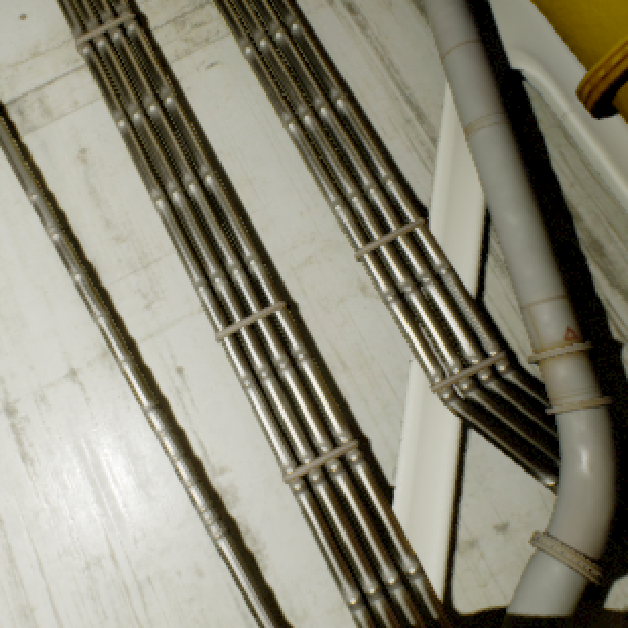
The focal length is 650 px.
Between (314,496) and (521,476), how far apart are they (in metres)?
1.09

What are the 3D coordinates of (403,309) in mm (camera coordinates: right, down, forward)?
(465, -30, 3623)

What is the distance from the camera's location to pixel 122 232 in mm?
3870

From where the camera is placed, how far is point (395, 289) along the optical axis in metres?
3.66

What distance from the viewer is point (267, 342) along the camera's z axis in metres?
3.60

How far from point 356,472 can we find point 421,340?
2.55 feet

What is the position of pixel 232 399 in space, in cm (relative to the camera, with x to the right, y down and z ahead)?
(-48, 48, 367)

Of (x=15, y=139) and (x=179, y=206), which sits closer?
(x=179, y=206)

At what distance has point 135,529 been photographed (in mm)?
3529

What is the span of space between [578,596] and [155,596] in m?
2.05

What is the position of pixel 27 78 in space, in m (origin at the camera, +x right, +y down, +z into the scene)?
(-1.93, -1.58, 4.09)

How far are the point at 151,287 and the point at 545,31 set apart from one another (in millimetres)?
2822

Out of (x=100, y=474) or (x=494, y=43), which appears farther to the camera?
(x=494, y=43)

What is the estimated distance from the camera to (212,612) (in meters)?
3.45

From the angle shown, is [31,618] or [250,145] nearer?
[31,618]

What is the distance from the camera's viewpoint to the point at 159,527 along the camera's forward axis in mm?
3531

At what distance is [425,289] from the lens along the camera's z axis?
3.67 meters

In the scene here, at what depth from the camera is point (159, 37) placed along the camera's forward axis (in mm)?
4143

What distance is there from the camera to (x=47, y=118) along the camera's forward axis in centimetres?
403

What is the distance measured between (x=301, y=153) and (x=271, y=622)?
254 cm

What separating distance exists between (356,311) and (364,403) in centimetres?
51
